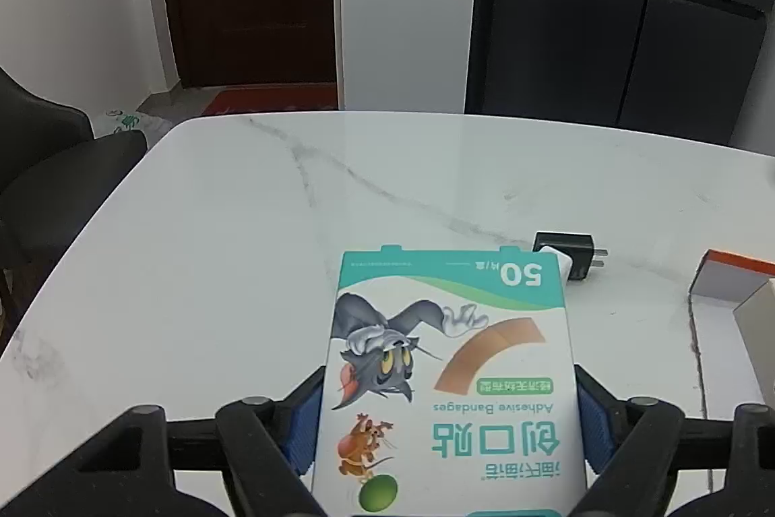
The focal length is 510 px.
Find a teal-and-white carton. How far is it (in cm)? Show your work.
Pixel: (451, 386)
Edges: (323, 389), (574, 388)
Size in pixels = sqrt((574 - 323)**2 + (389 - 388)**2) = 251 px
Physical size ~ 6.3 cm
Depth = focal length * physical size / size in pixels = 510 * 6.3 / 251 = 12.8 cm
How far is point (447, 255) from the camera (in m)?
0.148
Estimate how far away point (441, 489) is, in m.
0.107
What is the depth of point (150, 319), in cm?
32.7
